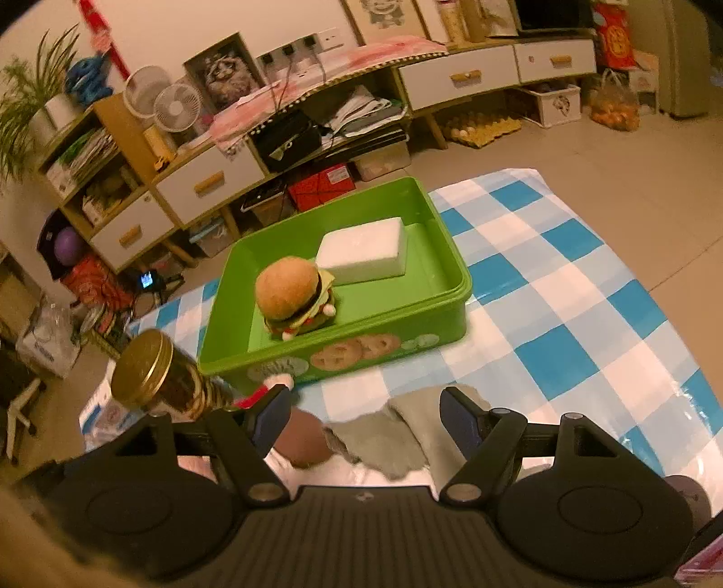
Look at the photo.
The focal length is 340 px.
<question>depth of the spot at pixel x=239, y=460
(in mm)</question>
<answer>67 millimeters</answer>
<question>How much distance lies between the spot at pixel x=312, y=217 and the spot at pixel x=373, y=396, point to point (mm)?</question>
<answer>235 millimeters</answer>
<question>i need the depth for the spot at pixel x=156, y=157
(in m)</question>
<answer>1.008 meters</answer>
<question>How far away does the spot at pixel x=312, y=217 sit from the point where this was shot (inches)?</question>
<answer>15.9 inches</answer>
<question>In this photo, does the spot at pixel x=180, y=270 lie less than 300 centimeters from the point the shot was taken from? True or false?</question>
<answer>True</answer>
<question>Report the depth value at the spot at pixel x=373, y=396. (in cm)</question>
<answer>28.3 centimeters</answer>
